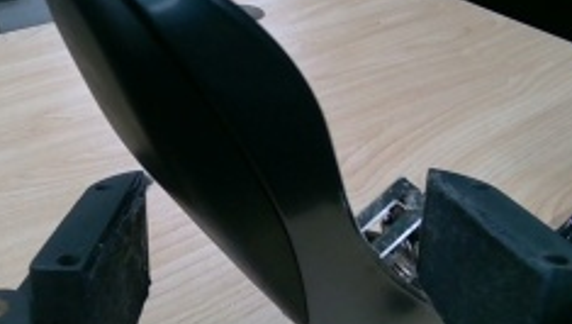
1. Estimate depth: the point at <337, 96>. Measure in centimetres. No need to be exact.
The point at <337, 96> sits about 46 centimetres away.
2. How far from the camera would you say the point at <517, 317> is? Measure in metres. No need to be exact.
Depth: 0.08 metres.
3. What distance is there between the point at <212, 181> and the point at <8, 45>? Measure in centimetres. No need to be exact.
Just about 50 centimetres.
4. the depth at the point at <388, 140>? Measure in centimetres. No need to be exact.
Approximately 41 centimetres.
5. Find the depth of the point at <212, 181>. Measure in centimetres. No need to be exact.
The point at <212, 181> sits about 7 centimetres away.
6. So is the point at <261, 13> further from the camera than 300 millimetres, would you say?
Yes
